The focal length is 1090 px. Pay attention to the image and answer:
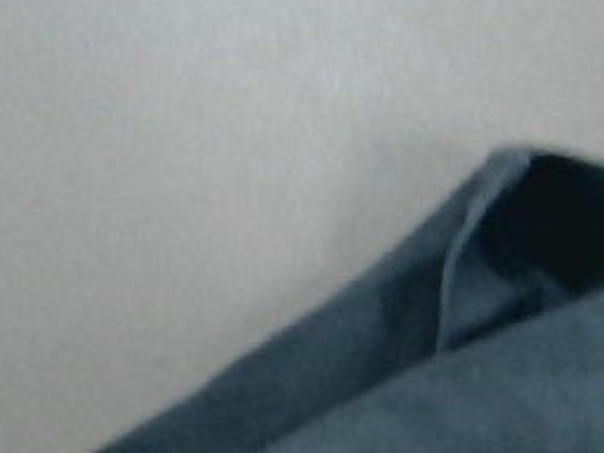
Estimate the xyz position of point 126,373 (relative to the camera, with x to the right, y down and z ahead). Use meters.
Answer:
(-0.033, 0.027, 0.200)

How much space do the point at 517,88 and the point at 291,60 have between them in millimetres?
43

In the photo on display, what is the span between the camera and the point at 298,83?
0.216 meters

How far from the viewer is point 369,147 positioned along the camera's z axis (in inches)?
8.38

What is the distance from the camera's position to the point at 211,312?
20.4 cm

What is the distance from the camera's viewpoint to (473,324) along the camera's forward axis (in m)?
0.196

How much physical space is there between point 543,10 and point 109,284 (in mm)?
98

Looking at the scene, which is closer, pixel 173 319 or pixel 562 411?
pixel 562 411

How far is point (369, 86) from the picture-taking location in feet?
0.710

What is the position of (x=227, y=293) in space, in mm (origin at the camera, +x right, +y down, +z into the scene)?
(-14, 13, 205)

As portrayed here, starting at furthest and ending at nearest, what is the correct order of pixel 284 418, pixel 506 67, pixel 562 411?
pixel 506 67
pixel 284 418
pixel 562 411

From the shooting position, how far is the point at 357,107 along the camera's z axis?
8.47 inches

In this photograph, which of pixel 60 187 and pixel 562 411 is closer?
pixel 562 411

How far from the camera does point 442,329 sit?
0.195m

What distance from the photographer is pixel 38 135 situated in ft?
0.689

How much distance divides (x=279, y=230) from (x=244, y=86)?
3.0cm

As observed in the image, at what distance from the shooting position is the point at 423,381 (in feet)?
0.583

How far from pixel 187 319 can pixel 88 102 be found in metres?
0.047

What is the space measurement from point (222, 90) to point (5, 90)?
4.3 centimetres

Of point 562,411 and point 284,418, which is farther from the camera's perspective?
point 284,418

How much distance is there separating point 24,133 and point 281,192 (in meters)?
0.051

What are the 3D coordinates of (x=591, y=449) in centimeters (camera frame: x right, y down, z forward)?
(4.0, 3.2, 16.0)

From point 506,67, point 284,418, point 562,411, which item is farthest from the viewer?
point 506,67
